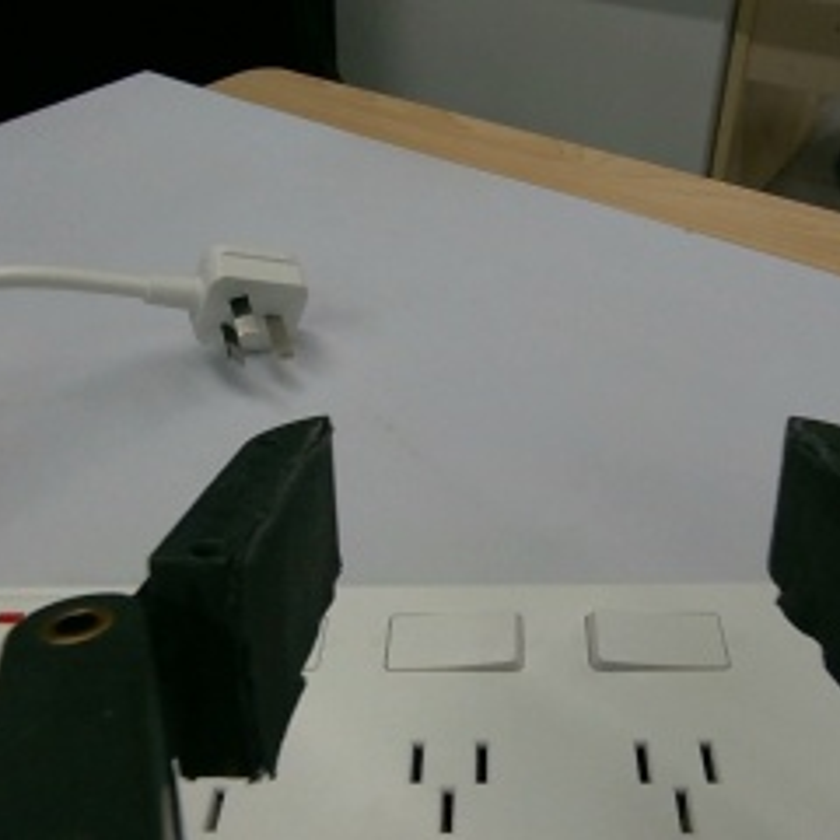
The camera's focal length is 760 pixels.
**Question:** Looking at a see-through print of this image from the printed side, is the plug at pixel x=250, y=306 to the left or right of the power strip?
**Answer:** left

**Question:** Would a student be correct in claiming the camera is closer to the plug than to the power strip?
**Answer:** no

**Question:** Dragging both straight at the camera, does the power strip reach it after the plug?
**Answer:** no

**Question:** Scanning this photo from top to bottom, which do you reach first, the plug or the power strip?
**Answer:** the plug

**Question:** In normalised coordinates running from -1 at the left edge to +1 at the right edge, is the power strip's horizontal coordinate positive or negative?
**Answer:** positive

